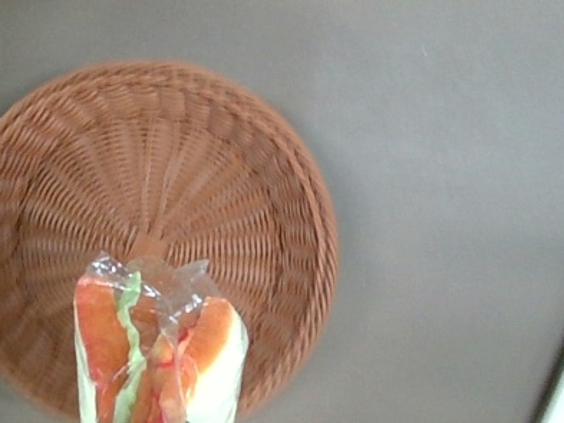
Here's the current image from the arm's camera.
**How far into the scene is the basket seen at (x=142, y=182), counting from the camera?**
427 millimeters

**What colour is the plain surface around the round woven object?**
The plain surface is grey.

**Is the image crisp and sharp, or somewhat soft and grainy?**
Somewhat soft and grainy

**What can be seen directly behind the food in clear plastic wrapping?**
A round wicker basket

